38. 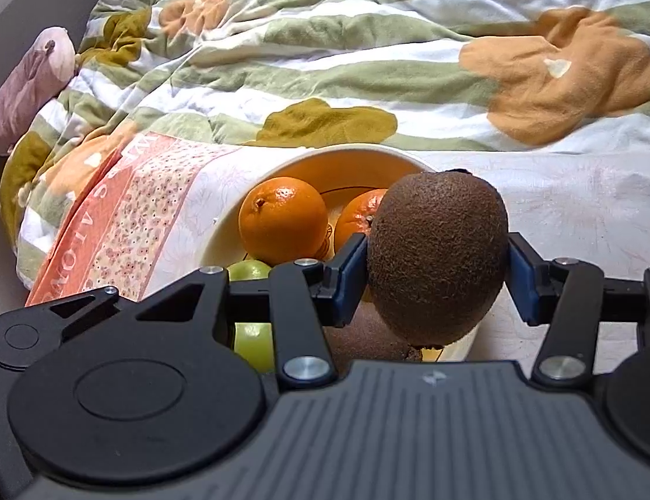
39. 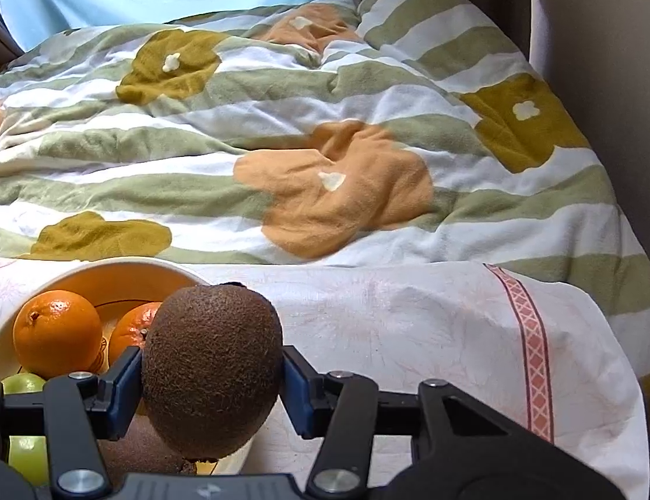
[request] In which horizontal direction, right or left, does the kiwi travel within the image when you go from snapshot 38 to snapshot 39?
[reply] left
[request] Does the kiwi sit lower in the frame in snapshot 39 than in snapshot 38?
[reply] yes
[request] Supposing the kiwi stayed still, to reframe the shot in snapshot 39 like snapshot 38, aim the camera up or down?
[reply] down
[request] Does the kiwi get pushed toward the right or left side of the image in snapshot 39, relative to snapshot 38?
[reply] left
